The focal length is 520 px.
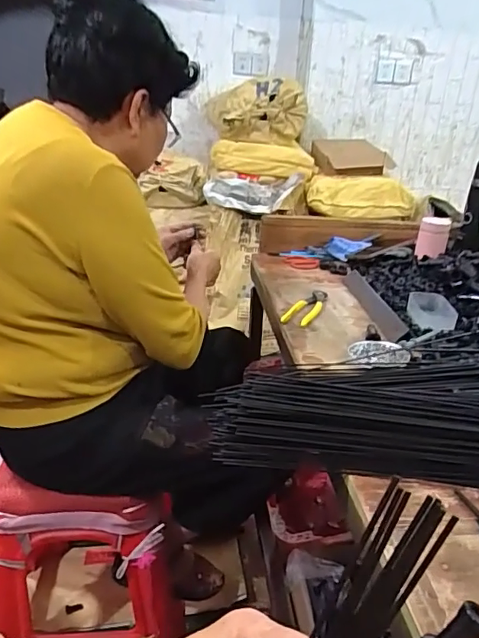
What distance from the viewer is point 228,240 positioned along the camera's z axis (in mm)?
2190

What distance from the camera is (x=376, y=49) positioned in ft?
7.772

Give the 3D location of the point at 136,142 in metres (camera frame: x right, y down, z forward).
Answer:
(-0.162, -0.270, 0.881)

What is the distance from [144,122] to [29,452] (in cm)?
54.4

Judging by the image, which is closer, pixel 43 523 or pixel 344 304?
pixel 43 523

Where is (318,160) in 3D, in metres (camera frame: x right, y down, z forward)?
(0.328, -0.630, 2.245)

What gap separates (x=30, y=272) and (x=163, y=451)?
1.092 ft

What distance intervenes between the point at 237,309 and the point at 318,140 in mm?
896

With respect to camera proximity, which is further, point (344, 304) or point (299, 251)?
point (299, 251)

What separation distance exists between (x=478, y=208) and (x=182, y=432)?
81.9 cm

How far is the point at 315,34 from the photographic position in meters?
2.400

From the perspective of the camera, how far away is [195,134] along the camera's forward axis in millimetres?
2588

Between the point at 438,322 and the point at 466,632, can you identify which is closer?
the point at 466,632

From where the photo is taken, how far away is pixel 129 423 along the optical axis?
2.675ft

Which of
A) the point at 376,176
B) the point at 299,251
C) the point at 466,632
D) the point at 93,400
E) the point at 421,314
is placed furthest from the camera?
the point at 376,176

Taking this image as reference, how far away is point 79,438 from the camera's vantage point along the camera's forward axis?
0.792 metres

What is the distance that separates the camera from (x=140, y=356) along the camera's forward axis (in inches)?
34.25

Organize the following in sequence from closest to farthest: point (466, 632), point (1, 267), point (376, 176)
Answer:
point (466, 632), point (1, 267), point (376, 176)

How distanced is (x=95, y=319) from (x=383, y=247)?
2.246 ft

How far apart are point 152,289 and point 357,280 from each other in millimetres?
460

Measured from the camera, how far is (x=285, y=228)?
1.214 metres

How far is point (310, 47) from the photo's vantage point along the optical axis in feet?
8.145

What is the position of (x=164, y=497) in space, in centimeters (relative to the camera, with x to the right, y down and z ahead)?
(-13.3, 31.7, 88.1)
